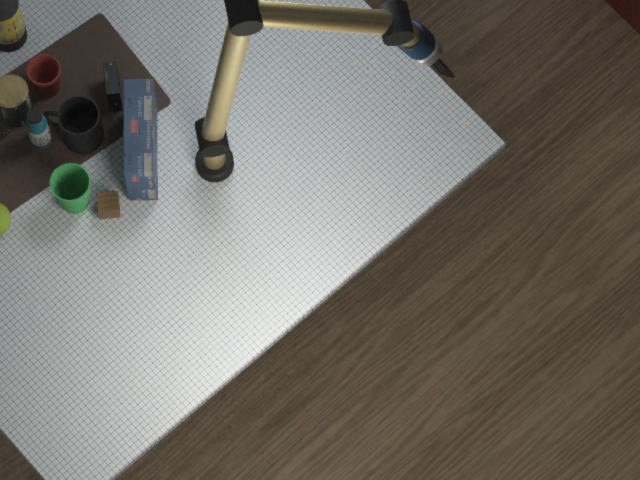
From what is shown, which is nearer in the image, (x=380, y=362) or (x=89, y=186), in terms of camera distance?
(x=89, y=186)

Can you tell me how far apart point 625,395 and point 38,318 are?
1.544m

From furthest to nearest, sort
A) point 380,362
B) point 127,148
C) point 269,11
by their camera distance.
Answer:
1. point 380,362
2. point 127,148
3. point 269,11

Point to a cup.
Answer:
[44, 74]

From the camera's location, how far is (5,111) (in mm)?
4549

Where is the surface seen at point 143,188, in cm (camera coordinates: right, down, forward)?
(-35.5, -10.4, 451.2)

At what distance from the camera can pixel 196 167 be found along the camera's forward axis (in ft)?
15.016

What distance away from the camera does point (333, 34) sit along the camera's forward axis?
470.8 centimetres

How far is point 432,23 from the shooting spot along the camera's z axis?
222.05 inches

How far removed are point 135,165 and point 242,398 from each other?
1.035 meters

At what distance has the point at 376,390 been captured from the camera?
531.5 cm

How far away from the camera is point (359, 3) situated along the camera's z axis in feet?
15.526

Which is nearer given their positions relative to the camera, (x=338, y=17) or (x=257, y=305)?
(x=338, y=17)

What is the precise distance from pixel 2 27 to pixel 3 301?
562mm

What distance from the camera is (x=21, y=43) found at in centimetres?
467.8

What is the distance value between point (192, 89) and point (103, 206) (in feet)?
1.079

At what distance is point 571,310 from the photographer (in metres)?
5.386

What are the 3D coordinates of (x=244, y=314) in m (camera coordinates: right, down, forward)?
(-0.152, 0.150, 4.498)
